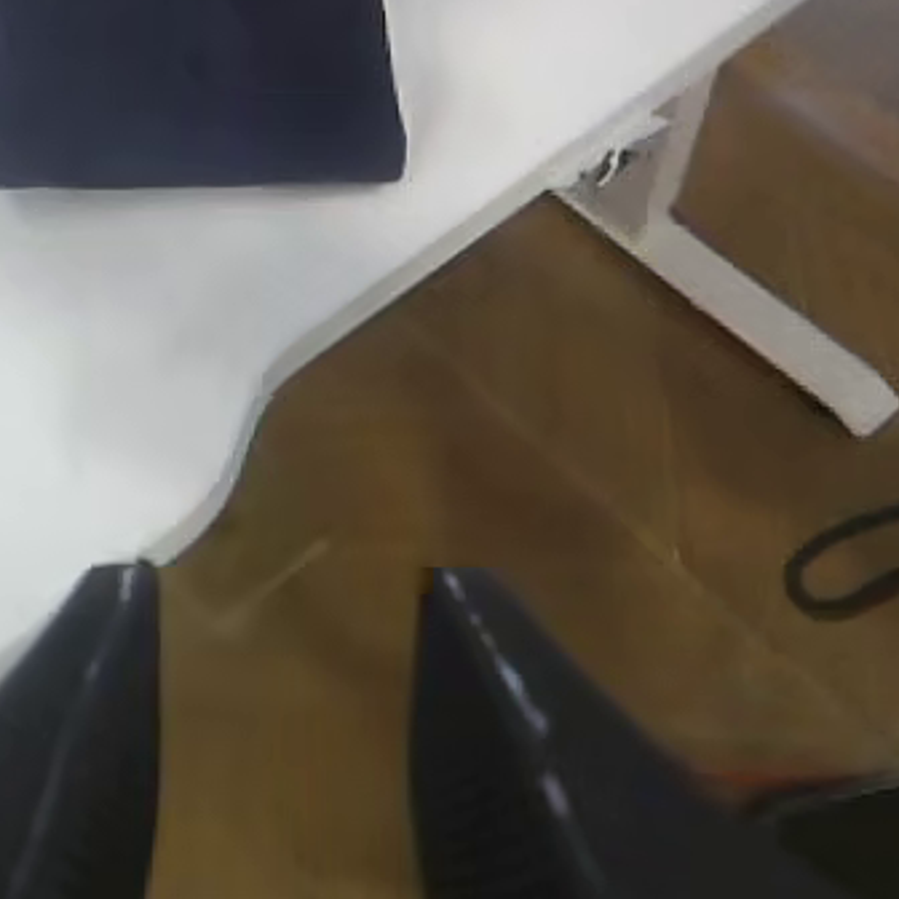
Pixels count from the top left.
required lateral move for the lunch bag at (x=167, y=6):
left
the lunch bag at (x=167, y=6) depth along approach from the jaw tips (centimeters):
29.6
